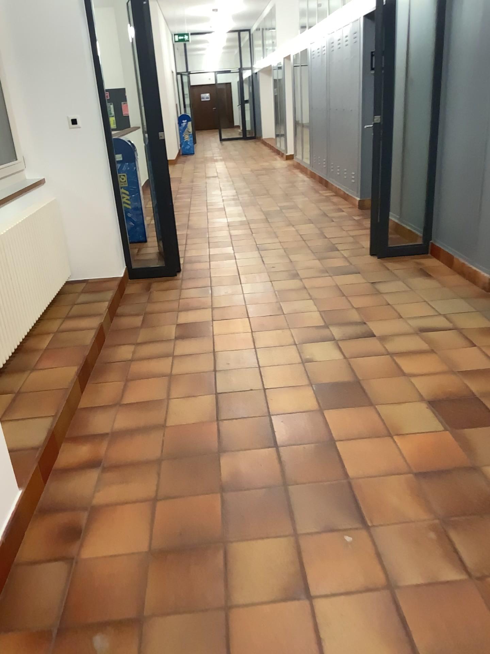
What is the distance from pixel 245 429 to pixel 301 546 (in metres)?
0.73

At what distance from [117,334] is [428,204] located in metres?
2.86

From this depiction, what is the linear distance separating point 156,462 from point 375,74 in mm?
3590

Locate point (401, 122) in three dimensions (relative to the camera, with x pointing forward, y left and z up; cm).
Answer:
(467, -134, 169)

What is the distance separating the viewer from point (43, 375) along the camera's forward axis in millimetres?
2850

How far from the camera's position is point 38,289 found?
337cm

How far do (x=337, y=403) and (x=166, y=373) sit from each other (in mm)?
973

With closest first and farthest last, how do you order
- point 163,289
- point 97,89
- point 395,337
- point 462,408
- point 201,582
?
point 201,582
point 462,408
point 395,337
point 97,89
point 163,289

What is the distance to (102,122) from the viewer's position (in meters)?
4.04

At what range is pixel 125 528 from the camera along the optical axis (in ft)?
6.30

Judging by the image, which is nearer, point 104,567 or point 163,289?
point 104,567

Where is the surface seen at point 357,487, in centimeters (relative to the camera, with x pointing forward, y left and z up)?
(203, -42, -63)

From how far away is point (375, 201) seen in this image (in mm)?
4699

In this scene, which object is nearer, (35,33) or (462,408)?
(462,408)

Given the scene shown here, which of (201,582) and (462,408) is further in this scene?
(462,408)

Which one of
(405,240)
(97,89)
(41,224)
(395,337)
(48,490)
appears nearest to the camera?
(48,490)

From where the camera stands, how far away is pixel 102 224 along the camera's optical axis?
13.9 feet

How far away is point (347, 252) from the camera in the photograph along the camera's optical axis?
488 cm

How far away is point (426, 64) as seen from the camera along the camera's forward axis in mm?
4328

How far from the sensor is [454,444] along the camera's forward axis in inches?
87.6

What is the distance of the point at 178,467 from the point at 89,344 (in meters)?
1.28

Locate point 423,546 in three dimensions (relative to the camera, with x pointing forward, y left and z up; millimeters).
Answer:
(1751, -578, -728)

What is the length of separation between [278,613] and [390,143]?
3929 mm
